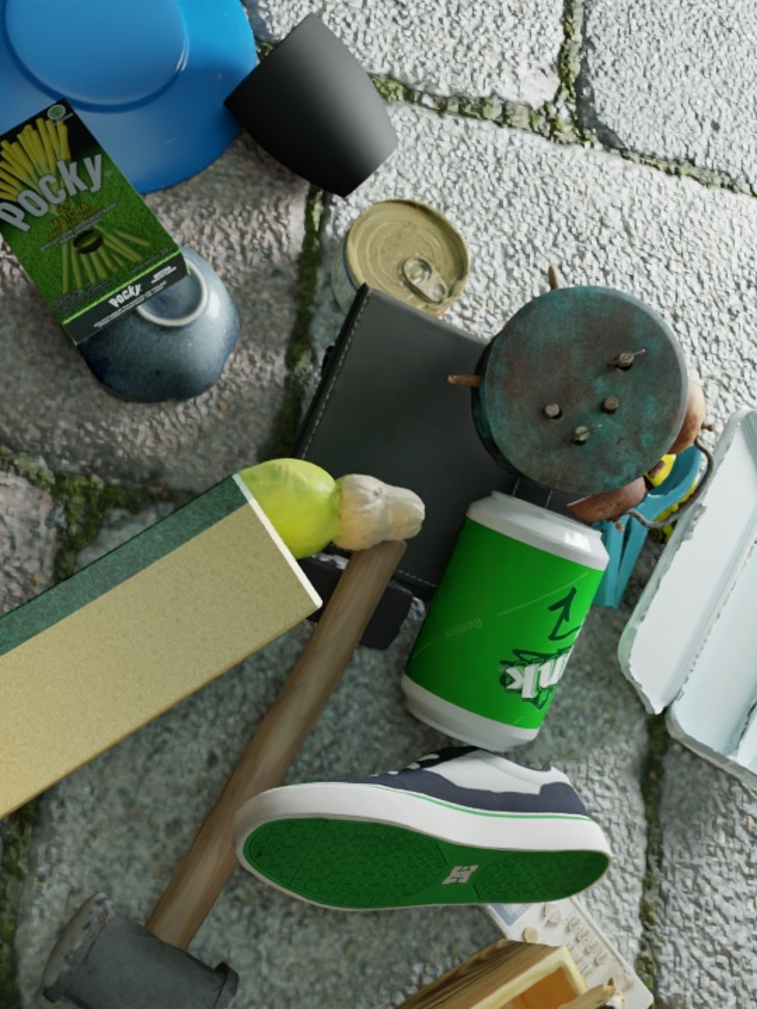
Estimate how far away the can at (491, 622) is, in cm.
76.7
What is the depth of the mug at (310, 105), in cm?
86.4
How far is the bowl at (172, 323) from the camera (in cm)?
80.0
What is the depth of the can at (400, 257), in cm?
85.9
